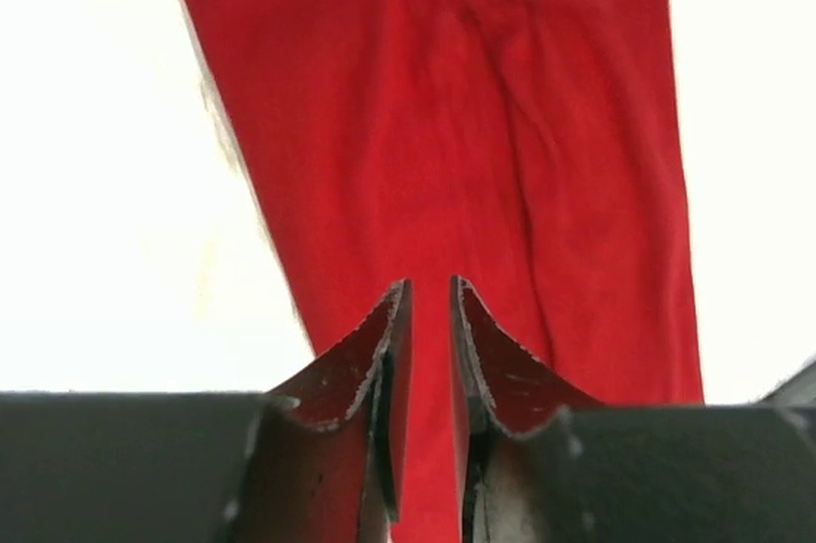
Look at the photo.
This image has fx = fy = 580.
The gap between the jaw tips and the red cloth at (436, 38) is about 148 millimeters.
